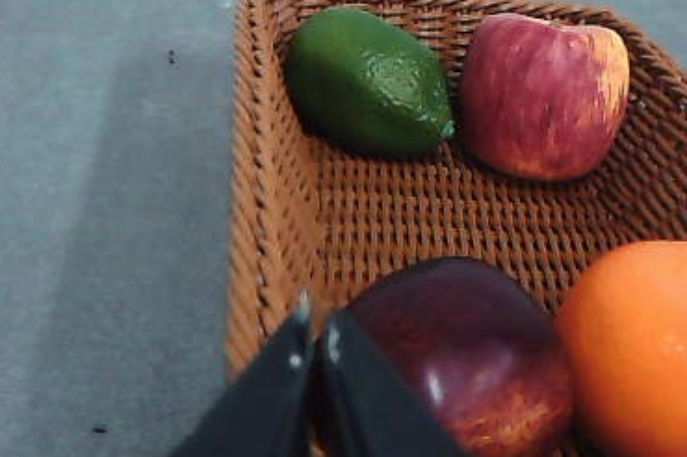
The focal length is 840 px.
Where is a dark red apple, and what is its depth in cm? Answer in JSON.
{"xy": [463, 335], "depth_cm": 20.6}
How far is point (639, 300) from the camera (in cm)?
23.0
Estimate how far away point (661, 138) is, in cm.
35.7
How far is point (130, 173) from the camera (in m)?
0.366
